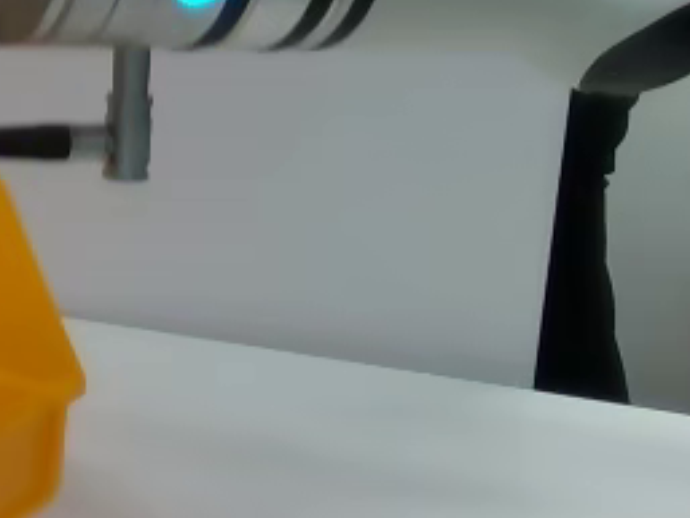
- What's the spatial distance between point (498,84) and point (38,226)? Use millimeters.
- 247 mm
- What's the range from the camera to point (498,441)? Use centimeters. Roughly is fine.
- 70 cm
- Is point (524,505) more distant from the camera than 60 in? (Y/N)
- N
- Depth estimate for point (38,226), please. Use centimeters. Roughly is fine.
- 84 cm
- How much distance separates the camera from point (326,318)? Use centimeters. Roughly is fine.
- 83 cm
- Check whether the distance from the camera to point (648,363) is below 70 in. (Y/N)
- N
